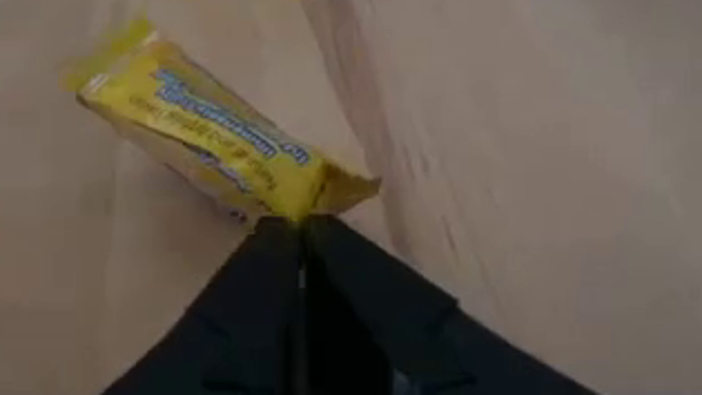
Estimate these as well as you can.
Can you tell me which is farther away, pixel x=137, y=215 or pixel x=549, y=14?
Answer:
I think pixel x=549, y=14.
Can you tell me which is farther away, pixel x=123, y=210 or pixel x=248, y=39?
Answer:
I think pixel x=248, y=39.
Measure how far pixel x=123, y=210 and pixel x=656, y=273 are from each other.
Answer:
Around 8.5 cm, point to point.
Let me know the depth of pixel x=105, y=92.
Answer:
Depth: 11.6 cm.
